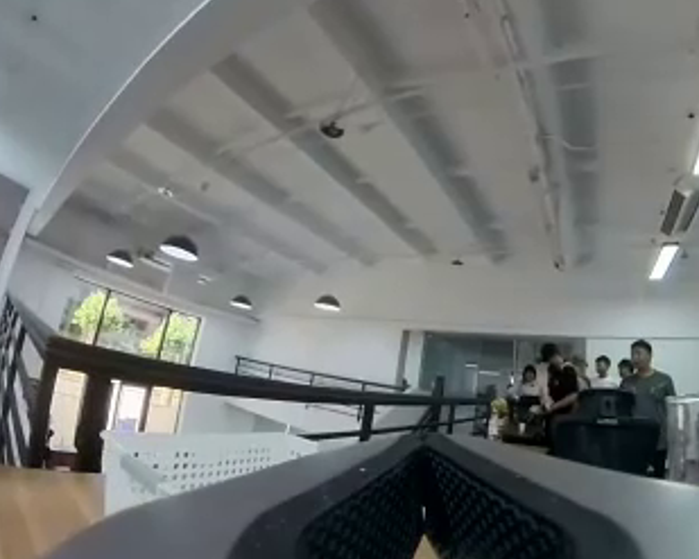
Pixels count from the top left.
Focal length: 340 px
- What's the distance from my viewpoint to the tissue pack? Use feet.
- not visible
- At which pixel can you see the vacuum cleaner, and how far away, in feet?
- no vacuum cleaner in this image
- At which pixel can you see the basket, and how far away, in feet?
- (184, 462), 1.5 ft
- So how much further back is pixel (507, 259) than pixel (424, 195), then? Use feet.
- 3.1 ft
